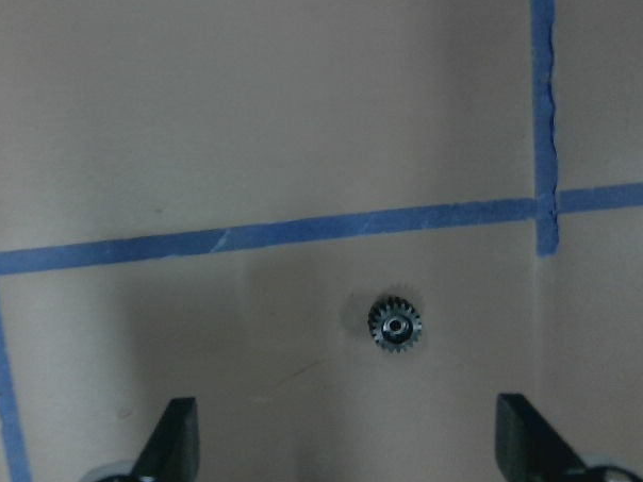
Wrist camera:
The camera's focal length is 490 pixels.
Q: How far above or below the gripper's pointing line does the small dark toothed metal gear sit in the in-hand camera? Reply in plain English.
A: 0.9 centimetres up in the tool frame.
Q: How far to the left or right of where the gripper is pointing is the small dark toothed metal gear? Reply in plain English.
A: Roughly 2.6 centimetres right.
Q: if the hand moves 12 centimetres straight ahead, does it still fall short of the small dark toothed metal gear
(yes/no)
A: No
